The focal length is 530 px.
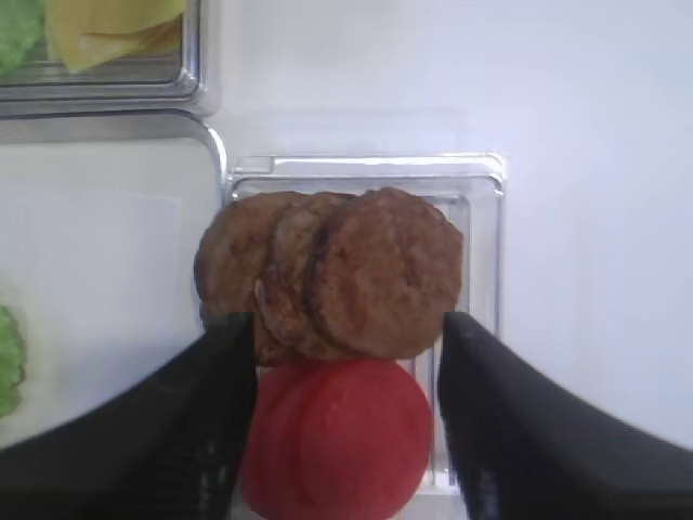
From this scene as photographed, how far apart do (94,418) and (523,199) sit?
267mm

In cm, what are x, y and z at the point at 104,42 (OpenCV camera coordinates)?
(-12.1, -9.9, 26.4)

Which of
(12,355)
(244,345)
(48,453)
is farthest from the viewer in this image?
(12,355)

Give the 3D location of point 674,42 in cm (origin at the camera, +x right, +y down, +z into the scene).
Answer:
(18.0, -11.2, 29.6)

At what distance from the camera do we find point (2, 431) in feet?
1.01

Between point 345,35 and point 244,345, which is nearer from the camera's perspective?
point 244,345

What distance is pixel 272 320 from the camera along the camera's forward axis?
24.5cm

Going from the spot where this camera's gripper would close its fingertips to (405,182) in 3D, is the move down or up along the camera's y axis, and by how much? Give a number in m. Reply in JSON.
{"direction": "up", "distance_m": 0.060}

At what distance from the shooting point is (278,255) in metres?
0.24

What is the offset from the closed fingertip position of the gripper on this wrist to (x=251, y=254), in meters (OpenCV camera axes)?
(-0.044, -0.020, 0.119)

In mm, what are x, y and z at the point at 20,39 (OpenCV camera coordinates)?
(-169, -105, 273)

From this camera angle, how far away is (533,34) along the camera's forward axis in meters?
0.30

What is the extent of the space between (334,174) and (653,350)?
0.668ft

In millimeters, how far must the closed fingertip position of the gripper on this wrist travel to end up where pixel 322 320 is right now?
122

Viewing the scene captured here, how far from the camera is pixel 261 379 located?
0.865ft

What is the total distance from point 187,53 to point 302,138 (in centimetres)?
7.6

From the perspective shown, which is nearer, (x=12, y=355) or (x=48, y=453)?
(x=48, y=453)

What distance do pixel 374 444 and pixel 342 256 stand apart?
4.14 inches

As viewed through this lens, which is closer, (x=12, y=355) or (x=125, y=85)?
(x=125, y=85)

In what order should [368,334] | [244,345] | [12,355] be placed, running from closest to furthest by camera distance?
[244,345] < [368,334] < [12,355]

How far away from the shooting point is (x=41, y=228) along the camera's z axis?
30.7 centimetres

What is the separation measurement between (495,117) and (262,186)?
0.448 feet

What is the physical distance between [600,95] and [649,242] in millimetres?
86

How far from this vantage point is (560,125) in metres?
0.30

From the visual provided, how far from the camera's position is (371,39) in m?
0.30

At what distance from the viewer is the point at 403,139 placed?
0.986 feet

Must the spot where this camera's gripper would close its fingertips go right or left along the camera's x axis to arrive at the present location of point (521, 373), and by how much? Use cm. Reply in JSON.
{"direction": "right", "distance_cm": 2.9}
